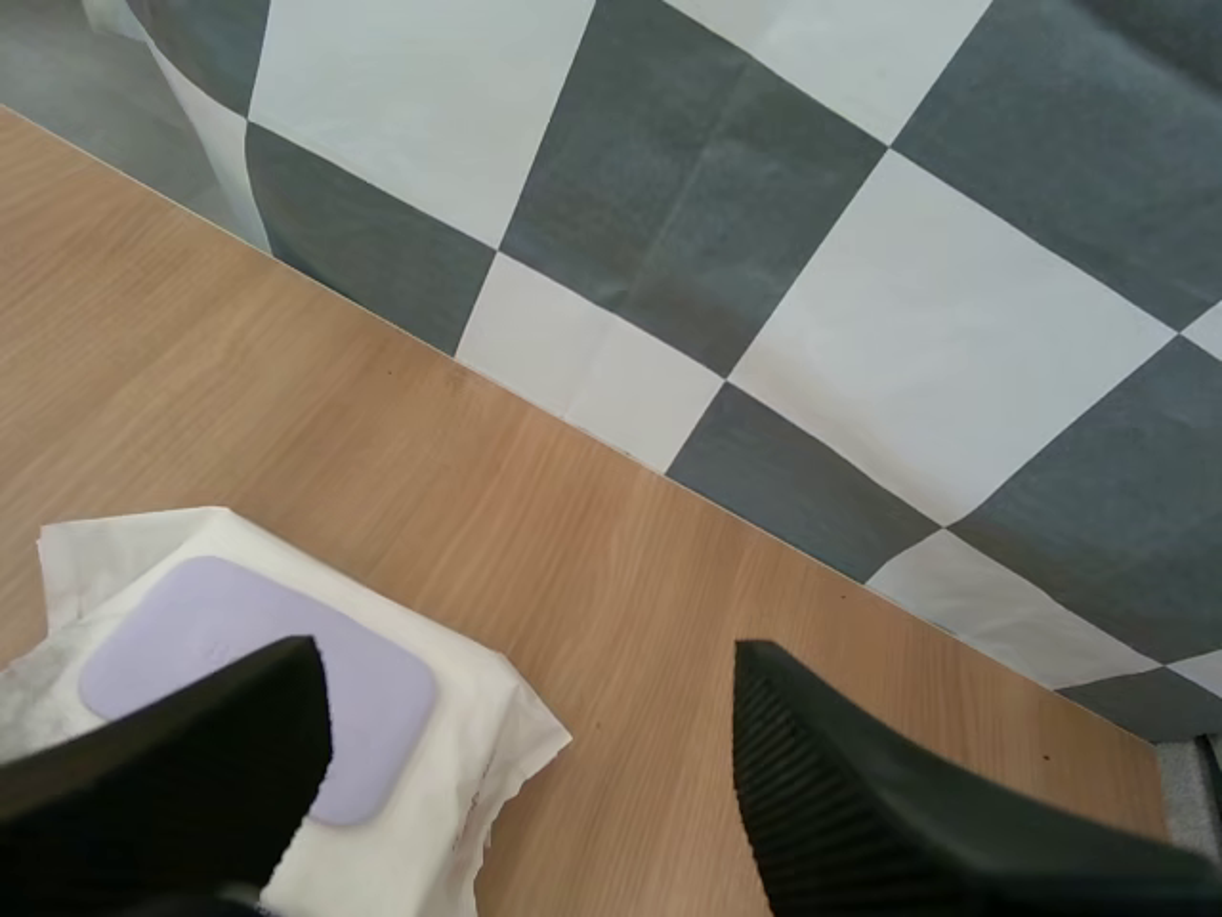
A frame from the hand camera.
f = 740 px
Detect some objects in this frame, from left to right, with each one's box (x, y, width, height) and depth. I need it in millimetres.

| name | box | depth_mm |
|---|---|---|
| white paper napkin | [0, 508, 571, 409] | 294 |
| purple soap bar | [78, 558, 357, 267] | 267 |

